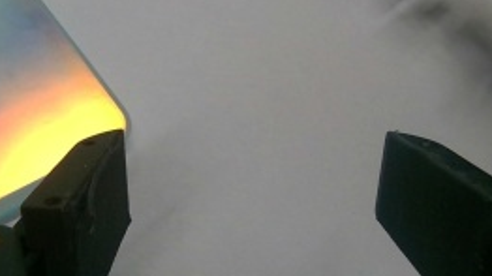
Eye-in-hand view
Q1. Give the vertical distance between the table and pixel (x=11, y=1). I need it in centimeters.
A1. 0.0

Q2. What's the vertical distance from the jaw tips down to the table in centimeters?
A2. 6.2

